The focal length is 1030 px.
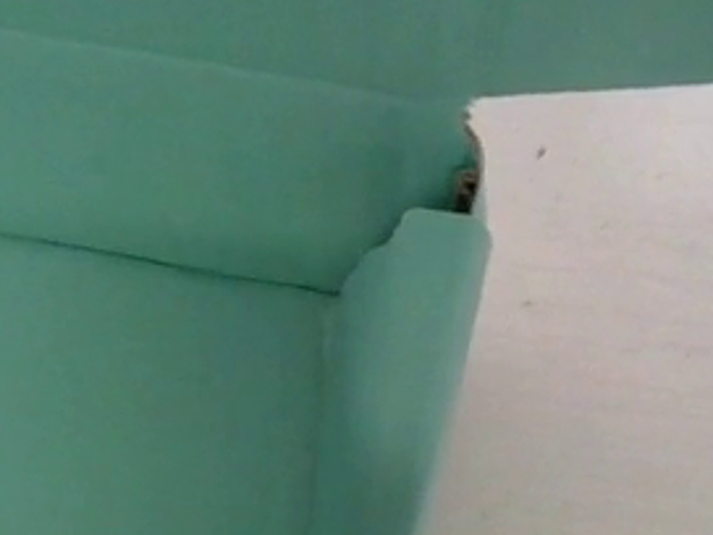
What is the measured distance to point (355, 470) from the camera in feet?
0.378

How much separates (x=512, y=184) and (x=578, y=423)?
30 mm

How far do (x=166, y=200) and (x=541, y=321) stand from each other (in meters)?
0.047

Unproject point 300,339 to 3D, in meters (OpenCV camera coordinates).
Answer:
(-0.007, 0.009, 0.121)

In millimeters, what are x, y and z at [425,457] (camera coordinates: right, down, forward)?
(8, 22, 118)

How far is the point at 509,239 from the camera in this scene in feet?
0.419

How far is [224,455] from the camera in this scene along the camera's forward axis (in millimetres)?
117

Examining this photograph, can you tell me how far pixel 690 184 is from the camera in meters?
0.130

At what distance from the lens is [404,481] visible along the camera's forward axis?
11.7 cm

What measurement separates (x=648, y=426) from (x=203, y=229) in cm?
5.7

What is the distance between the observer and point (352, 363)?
0.119 meters

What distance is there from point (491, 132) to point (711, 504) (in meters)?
0.052

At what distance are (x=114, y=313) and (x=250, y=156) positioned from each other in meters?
0.027

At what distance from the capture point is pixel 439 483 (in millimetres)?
119

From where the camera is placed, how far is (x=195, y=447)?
0.386 feet

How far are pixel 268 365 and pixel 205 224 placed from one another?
18mm

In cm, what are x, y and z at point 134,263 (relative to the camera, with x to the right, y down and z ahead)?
(-2.7, 0.0, 12.5)

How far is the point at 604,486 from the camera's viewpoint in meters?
0.119
